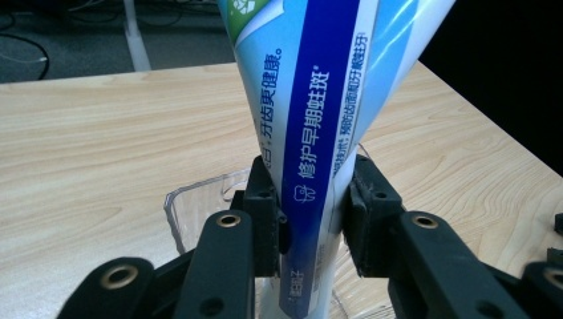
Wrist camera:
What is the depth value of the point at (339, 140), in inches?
2.8 inches.

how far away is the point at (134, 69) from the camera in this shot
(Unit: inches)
49.3 inches.

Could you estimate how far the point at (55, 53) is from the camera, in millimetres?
1207 millimetres.

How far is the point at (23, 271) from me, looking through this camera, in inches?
7.4 inches.

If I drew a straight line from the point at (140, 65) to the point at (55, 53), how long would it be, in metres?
0.349 metres.

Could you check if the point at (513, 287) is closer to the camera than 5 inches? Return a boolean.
True

